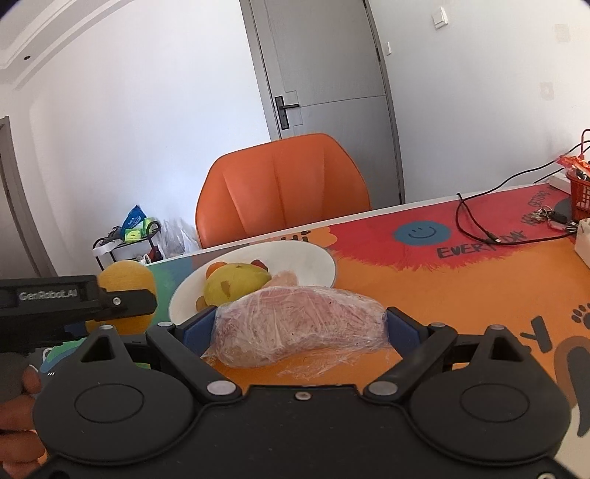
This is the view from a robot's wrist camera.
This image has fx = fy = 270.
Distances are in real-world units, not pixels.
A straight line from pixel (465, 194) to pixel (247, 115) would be 1.565 m long.
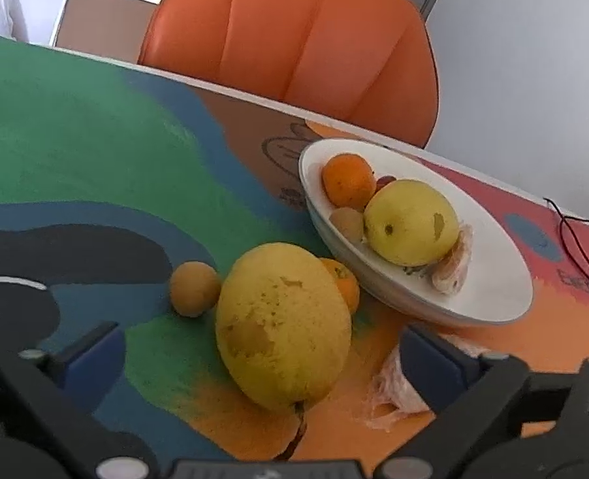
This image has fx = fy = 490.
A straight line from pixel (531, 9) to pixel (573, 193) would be 0.644 m long.
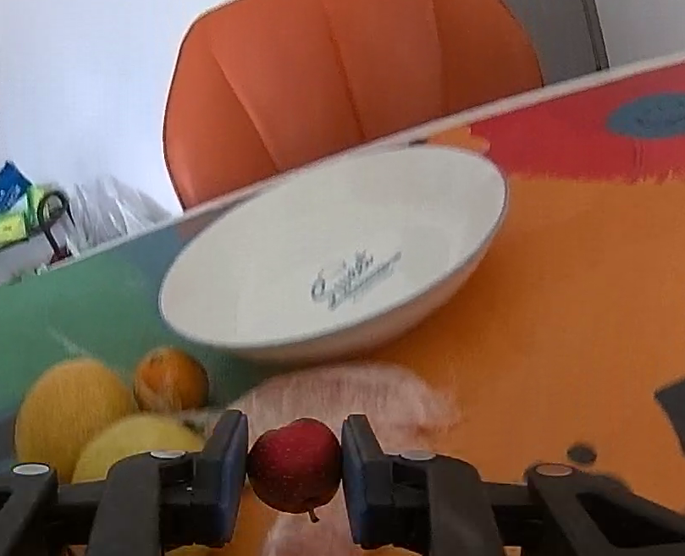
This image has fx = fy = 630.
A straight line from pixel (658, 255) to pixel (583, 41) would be 1.857 m long.
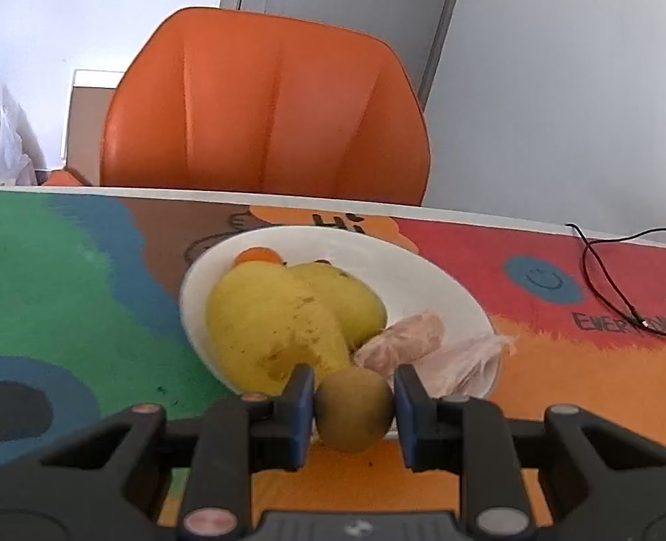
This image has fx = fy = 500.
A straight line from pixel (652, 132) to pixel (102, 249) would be 1.078 m long.
